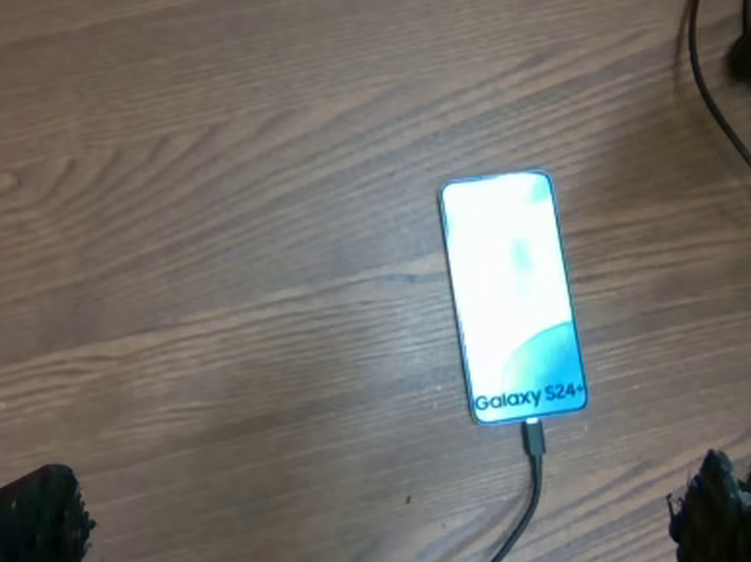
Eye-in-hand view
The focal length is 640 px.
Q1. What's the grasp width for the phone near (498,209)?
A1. around 7 cm

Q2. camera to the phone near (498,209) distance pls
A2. around 41 cm

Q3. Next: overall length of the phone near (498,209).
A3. around 16 cm

